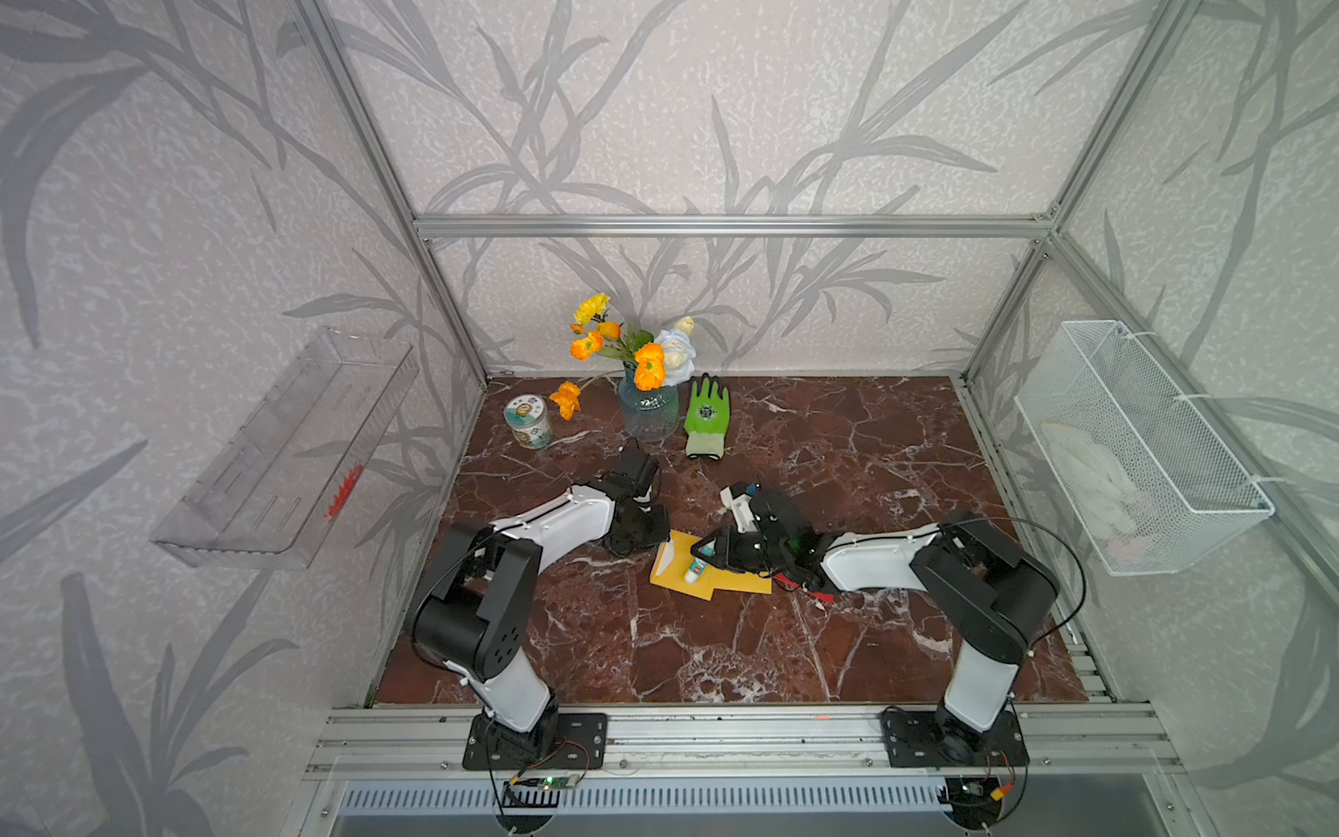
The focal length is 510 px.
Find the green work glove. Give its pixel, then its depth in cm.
(706, 421), 113.5 cm
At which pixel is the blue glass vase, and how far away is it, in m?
(637, 404), 1.029 m
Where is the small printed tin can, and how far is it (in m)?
(529, 421), 1.050 m
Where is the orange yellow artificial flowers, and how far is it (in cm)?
(667, 358), 79.7 cm
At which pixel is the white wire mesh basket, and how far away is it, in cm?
(1141, 492), 77.7 cm
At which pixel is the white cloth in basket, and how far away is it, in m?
(1101, 489), 0.776 m
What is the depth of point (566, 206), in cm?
95.4
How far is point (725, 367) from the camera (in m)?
1.269
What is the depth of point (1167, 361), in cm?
73.3
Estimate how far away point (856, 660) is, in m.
0.828
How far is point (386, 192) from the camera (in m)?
0.887
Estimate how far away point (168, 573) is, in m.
0.548
